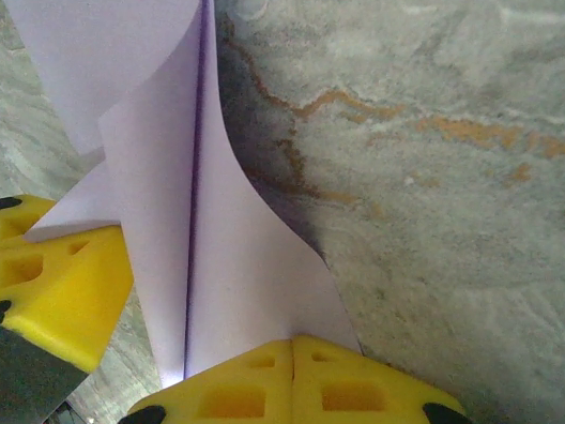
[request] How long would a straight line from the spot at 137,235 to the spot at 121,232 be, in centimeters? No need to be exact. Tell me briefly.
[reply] The 3D distance between the spot at 137,235 and the spot at 121,232 comes to 3 centimeters.
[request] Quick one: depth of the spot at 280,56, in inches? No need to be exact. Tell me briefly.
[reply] In camera coordinates, the spot at 280,56 has a depth of 3 inches.
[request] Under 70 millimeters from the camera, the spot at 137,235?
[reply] no
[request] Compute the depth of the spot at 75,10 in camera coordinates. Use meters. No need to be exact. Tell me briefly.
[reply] The spot at 75,10 has a depth from the camera of 0.11 meters.
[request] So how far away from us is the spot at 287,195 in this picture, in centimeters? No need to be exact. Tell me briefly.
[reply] Relative to the camera, the spot at 287,195 sits at a depth of 8 centimeters.
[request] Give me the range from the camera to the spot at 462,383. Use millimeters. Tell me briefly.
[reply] The z-distance from the camera to the spot at 462,383 is 67 millimeters.
